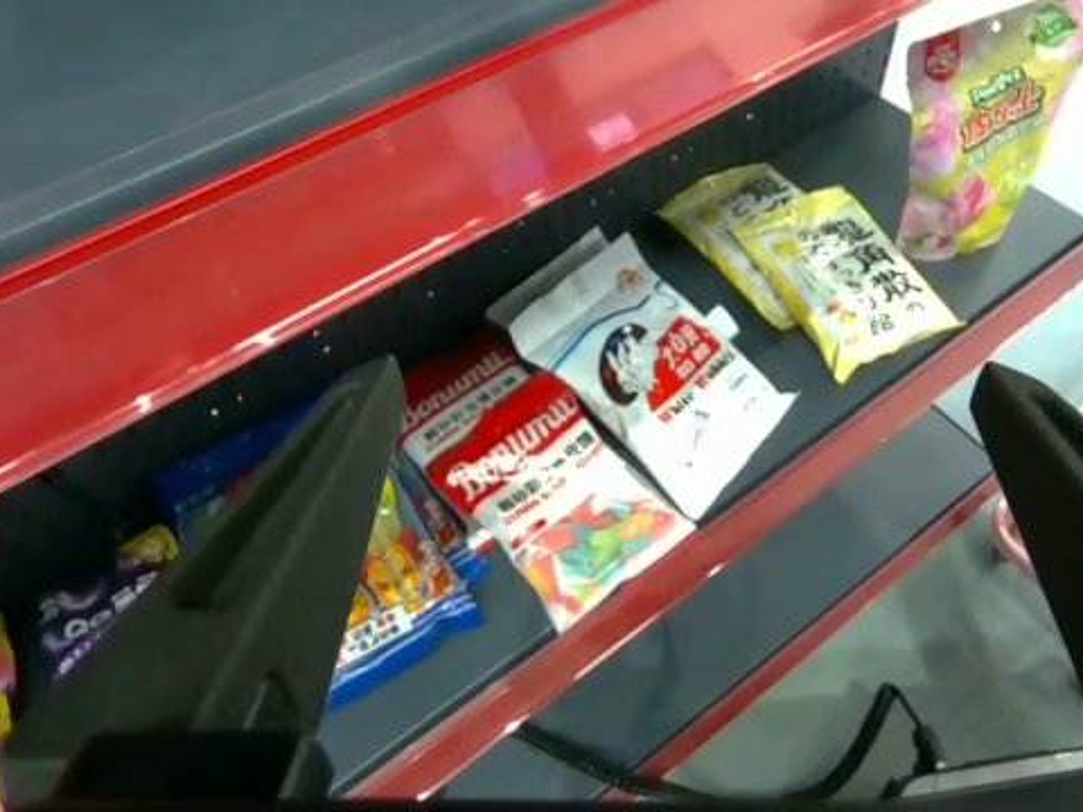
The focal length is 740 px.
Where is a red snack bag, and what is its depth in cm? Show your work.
Position in the image: (535, 474)
Endpoints: (486, 414), (625, 577)
Size in pixels = sqrt((625 - 486)**2 + (577 - 414)**2) = 214 px
Real size ~ 16.5 cm
Distance = focal length * real size / size in pixels = 740 * 16.5 / 214 = 57.1 cm
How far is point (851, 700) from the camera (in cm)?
97.6
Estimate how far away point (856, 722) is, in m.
0.96
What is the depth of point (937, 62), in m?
0.58
